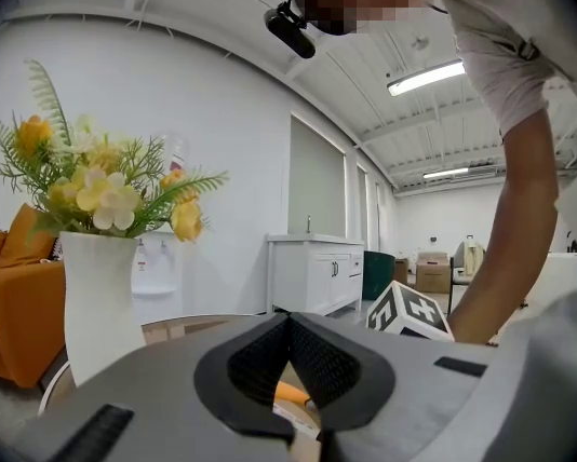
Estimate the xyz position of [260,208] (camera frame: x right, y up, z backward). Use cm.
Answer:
(-25.5, 20.6, -148.9)

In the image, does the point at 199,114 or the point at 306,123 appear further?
the point at 306,123

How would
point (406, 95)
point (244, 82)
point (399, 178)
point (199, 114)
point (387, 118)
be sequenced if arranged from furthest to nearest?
point (399, 178) → point (387, 118) → point (406, 95) → point (244, 82) → point (199, 114)

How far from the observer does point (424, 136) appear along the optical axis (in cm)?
262.5

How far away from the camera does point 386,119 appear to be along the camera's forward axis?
239.9 cm

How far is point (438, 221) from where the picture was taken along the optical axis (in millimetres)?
3271

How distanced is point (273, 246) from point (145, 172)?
1.29 m

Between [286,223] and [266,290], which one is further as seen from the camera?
[286,223]

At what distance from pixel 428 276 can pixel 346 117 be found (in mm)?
2823

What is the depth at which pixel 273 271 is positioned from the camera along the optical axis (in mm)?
1375

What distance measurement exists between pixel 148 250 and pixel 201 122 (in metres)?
1.12

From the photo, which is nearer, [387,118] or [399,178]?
[387,118]

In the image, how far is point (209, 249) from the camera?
113.3 centimetres

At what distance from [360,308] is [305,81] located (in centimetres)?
300.1

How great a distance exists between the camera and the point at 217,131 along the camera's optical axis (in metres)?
1.22

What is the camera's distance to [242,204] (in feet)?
4.45

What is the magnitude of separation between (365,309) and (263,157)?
6.349ft

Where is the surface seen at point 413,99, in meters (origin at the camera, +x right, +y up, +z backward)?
(2.043, 2.142, -1.827)

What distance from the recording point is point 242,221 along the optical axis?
1.35m

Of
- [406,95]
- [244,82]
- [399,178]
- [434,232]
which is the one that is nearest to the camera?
[244,82]

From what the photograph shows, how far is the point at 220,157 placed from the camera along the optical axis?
4.064 ft

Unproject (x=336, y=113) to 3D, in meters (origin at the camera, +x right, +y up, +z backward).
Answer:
(0.839, 2.041, -2.414)

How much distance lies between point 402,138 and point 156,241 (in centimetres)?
431.4
